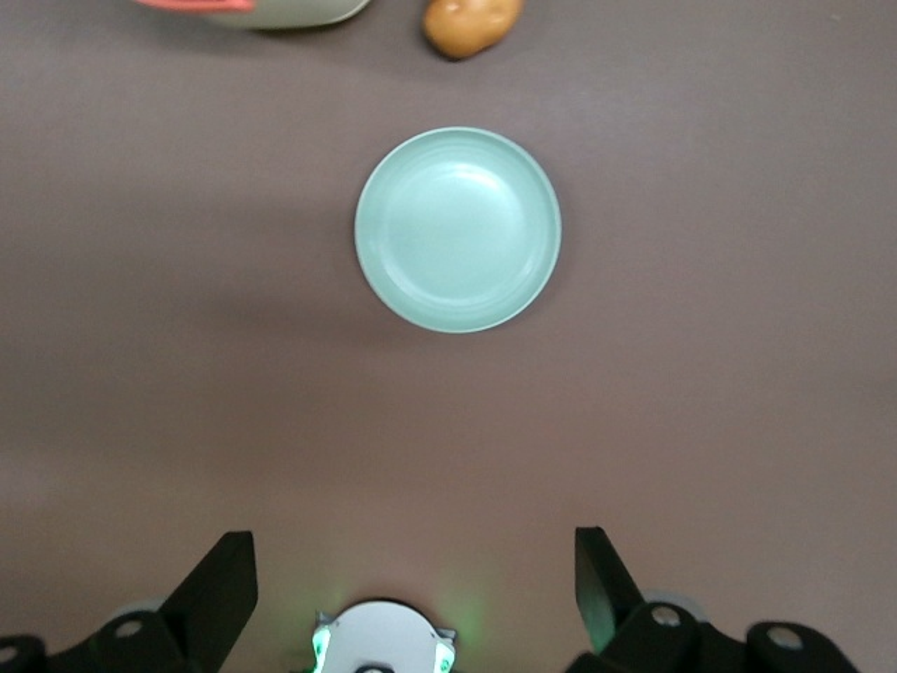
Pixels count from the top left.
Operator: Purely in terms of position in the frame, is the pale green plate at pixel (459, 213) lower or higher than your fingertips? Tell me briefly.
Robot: The pale green plate at pixel (459, 213) is higher in the frame.
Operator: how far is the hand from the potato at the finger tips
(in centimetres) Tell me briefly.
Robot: My estimate: 42.6cm.
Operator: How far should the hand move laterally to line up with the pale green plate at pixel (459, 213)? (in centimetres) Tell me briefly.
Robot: Looks like 1.2cm to the right.
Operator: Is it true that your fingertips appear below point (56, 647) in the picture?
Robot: No.
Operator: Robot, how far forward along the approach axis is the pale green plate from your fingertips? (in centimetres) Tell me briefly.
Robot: About 39.3cm.
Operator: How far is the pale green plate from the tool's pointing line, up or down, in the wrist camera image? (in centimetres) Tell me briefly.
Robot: Roughly 12.5cm up.
